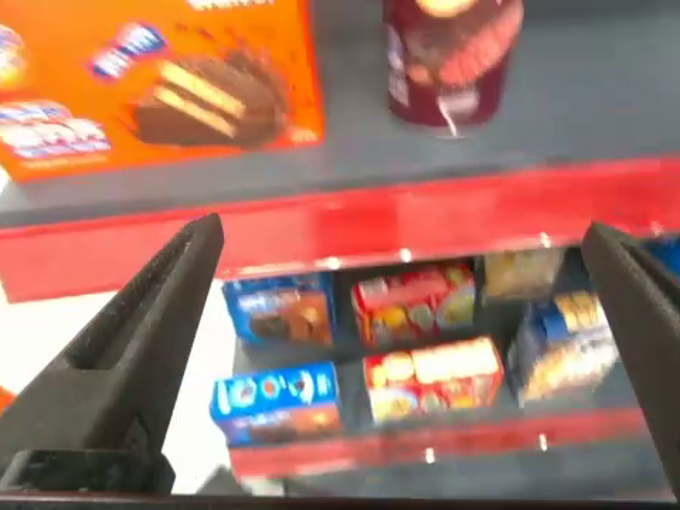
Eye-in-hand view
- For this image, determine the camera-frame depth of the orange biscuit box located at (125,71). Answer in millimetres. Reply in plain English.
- In this image, the depth of the orange biscuit box located at (125,71) is roughly 217 mm.
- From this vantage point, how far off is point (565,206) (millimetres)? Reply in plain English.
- Point (565,206) is at a depth of 230 mm.
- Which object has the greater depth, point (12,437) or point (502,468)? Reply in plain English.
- In this photo, of point (12,437) and point (502,468), the more distant one is point (502,468).
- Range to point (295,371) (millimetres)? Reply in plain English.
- The depth at point (295,371) is 498 mm.
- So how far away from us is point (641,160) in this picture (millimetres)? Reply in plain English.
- The camera is separated from point (641,160) by 224 mm.
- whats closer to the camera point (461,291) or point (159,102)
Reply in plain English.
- Weighing point (461,291) against point (159,102) for camera distance, the nearer is point (159,102).
